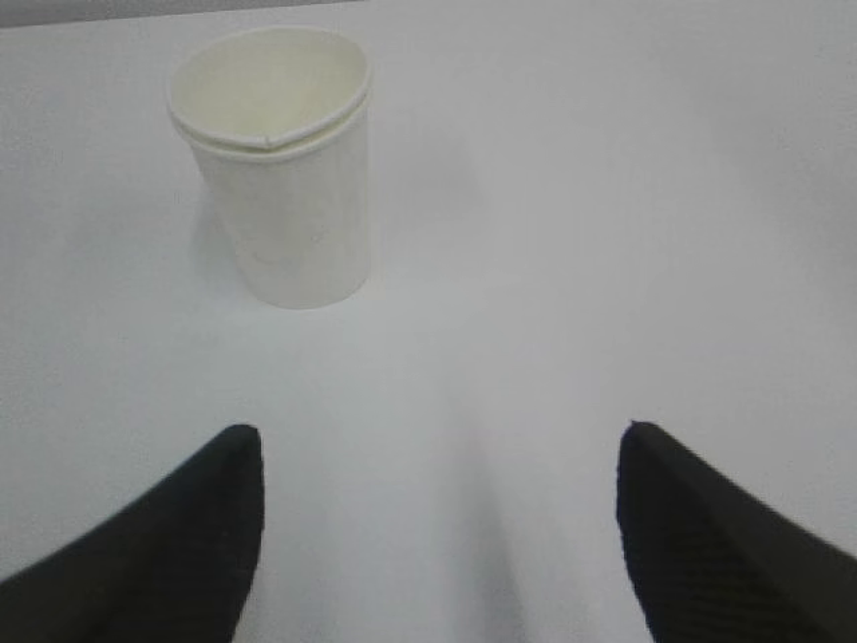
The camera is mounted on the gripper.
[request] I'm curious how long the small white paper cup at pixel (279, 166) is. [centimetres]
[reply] 10.2 centimetres.
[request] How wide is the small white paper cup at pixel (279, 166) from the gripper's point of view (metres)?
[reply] 0.057 metres.
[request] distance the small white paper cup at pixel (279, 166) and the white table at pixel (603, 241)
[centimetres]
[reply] 15.3 centimetres.
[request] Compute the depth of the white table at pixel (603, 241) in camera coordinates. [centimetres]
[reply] 29.1 centimetres.
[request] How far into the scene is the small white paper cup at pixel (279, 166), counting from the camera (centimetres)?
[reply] 20.1 centimetres.
